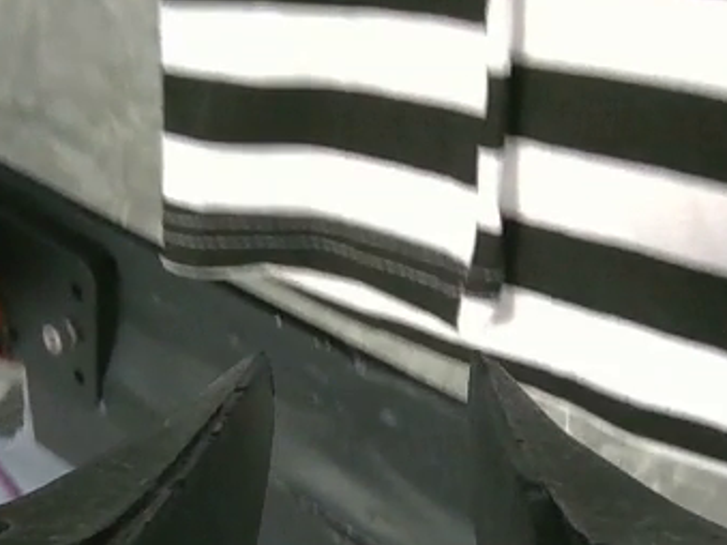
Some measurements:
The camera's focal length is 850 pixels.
If you want to line up with the striped cloth at pixel 644,86, is it a left or a right move?
=> right
Estimate how much forward motion is left before the fingertips come level with the striped cloth at pixel 644,86.
=> 2.6in
